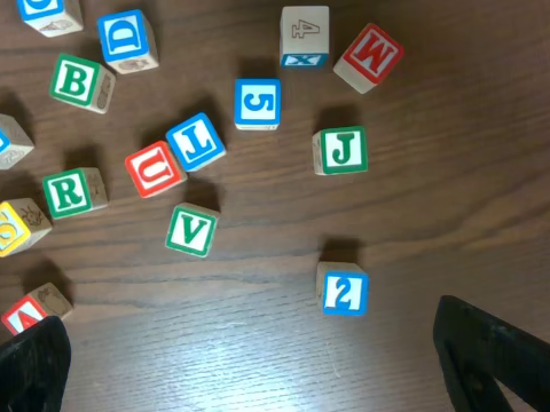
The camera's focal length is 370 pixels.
Q1. Find the distance between the spot at <312, 84> and the camera.
A1. 27.7 cm

Q2. Find the distance between the spot at <124, 161> and the camera.
A2. 27.2 cm

Q3. Find the distance between the spot at <297, 326> and the camera.
A3. 29.1 cm

